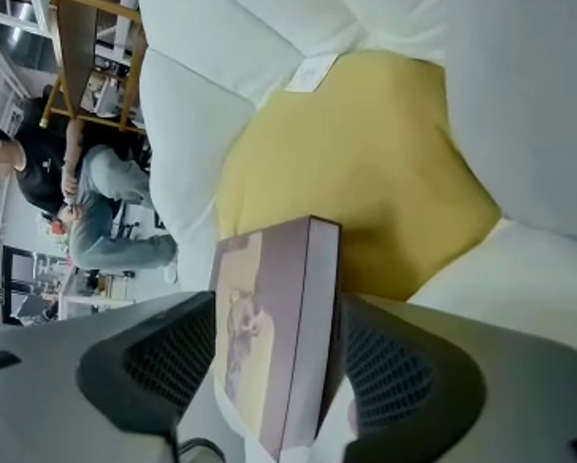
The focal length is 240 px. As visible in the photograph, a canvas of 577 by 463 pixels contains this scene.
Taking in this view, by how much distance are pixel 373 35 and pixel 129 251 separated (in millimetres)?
1244

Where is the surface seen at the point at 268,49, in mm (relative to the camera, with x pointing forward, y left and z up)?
(284, 27, 263)

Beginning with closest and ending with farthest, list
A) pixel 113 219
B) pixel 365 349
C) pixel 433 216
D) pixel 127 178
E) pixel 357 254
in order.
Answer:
pixel 365 349
pixel 433 216
pixel 357 254
pixel 127 178
pixel 113 219

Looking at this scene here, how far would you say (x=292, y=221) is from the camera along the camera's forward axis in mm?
174

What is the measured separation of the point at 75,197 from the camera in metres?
0.88

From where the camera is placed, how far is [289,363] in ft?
0.47

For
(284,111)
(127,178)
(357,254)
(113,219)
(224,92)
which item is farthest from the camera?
(113,219)

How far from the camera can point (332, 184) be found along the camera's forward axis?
216mm

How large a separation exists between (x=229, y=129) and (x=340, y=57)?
0.751 feet

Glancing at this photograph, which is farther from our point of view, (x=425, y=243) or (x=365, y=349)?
(x=425, y=243)

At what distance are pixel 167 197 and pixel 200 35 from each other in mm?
306

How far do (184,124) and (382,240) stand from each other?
0.39 meters

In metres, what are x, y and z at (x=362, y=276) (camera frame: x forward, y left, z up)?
(0.184, -0.056, -0.036)

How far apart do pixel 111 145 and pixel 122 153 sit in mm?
71

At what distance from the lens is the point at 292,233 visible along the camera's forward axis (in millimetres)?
171

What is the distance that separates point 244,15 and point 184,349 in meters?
0.37

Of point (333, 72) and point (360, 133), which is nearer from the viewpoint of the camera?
point (360, 133)

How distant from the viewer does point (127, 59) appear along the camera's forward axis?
83.8cm

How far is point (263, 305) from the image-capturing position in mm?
185

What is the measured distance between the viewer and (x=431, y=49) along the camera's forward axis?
14.4 centimetres

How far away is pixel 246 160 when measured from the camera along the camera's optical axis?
0.35 meters

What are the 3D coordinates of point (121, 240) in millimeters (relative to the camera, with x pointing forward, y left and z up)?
(1035, 809, -74)
